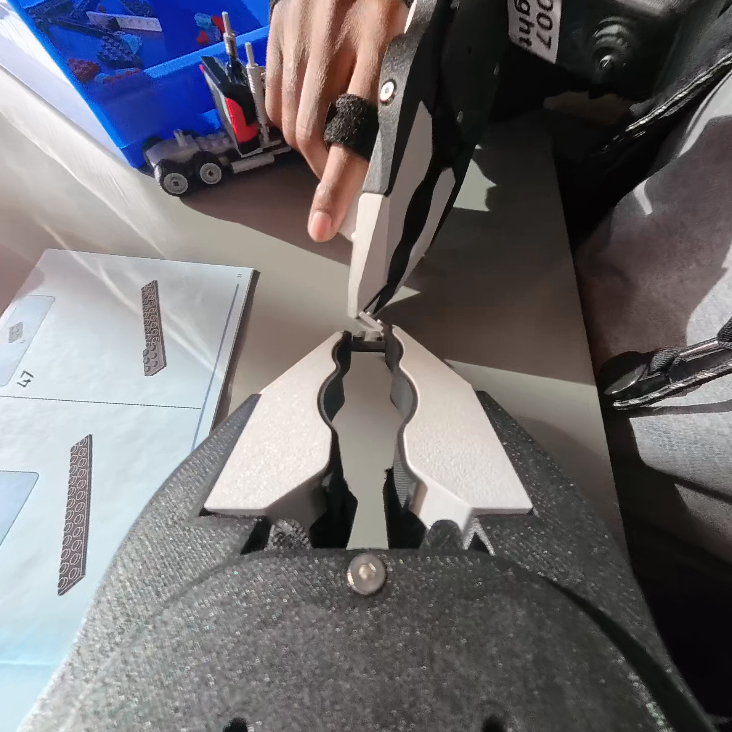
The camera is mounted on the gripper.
Estimate the camera's range to pixel (x=639, y=570). I need it in centimeters. Use a full sentence.
Answer: The distance from the camera to pixel (x=639, y=570) is 15.8 centimeters.
Depth reading at pixel (x=313, y=2) in centimeters? Use a full sentence.
Answer: From the viewpoint of this photo, pixel (x=313, y=2) is 14.4 centimeters away.
How much deeper does pixel (x=6, y=113) sit in the image than pixel (x=39, y=564) in centimeters? Use a full sentence.
Answer: The front-to-back separation from pixel (x=39, y=564) back to pixel (x=6, y=113) is 11.6 centimeters.
What's the spatial distance between pixel (x=39, y=564) and pixel (x=400, y=302) in centimeters? Use a full sentence.
Answer: Taking depth into account, pixel (x=39, y=564) and pixel (x=400, y=302) are 21.2 centimeters apart.
how far apart pixel (x=6, y=113) and pixel (x=178, y=481)
I need it in centimeters. Use a full sentence.
Answer: Between pixel (x=6, y=113) and pixel (x=178, y=481), the distance is 37.2 centimeters.
Tell me the distance from the camera to pixel (x=400, y=302). I need it in centimeters. Use a full sentence.
Answer: Judging by eye, pixel (x=400, y=302) is 20.1 centimeters from the camera.
Could you check which is nearer to the camera, pixel (x=178, y=481) or pixel (x=124, y=0)? Use a full sentence.
Answer: Of pixel (x=124, y=0) and pixel (x=178, y=481), the one nearer the lens is pixel (x=178, y=481).
